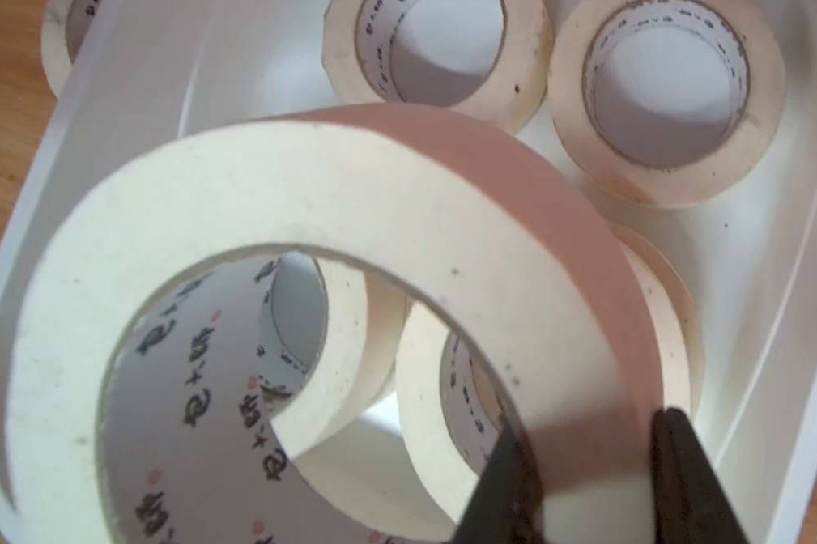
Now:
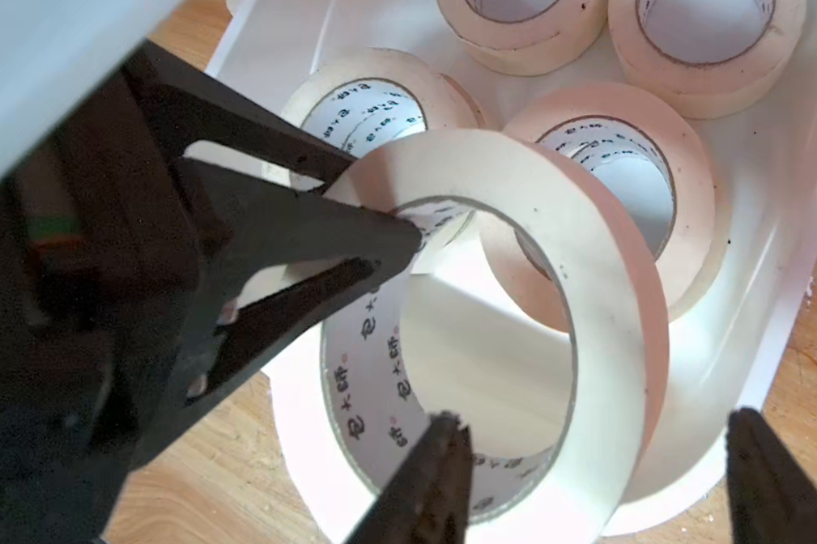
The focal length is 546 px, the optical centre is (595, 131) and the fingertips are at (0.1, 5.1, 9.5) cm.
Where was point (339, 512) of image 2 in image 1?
out of view
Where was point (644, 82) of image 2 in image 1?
[596, 188]
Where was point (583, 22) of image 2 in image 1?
[518, 109]
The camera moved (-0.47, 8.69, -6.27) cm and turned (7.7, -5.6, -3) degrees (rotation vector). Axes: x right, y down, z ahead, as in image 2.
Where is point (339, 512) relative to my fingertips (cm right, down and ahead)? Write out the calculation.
In image 1: out of view, so can't triangulate
Depth ≈ 15.6 cm
Right of the camera ≈ -7.3 cm
Down from the camera ≈ 10.2 cm
Offset = (right, down, depth) − fingertips = (-7.3, 10.2, 15.6) − (0.1, 5.1, 9.5) = (-7.4, 5.1, 6.1) cm
Between the fingers? no
